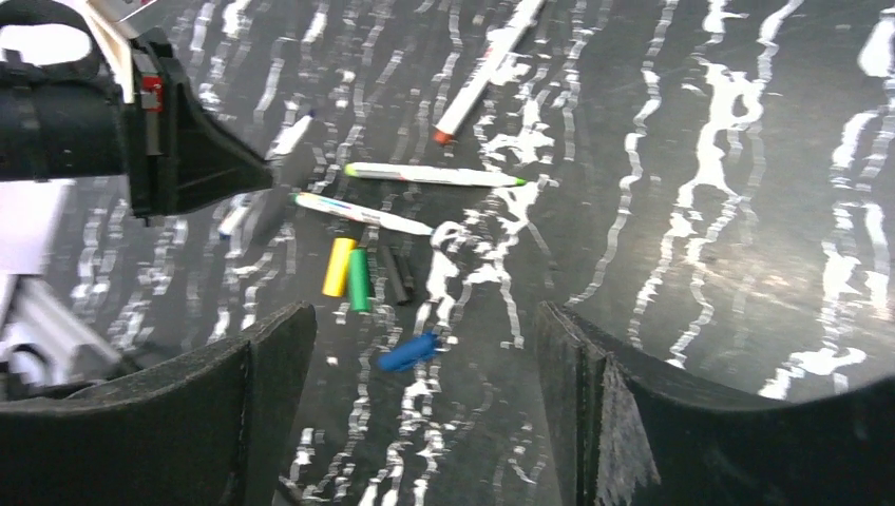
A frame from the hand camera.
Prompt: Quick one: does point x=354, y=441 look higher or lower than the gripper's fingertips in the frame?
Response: lower

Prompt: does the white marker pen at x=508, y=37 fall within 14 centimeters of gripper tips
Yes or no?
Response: no

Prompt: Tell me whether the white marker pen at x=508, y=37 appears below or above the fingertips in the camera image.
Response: above

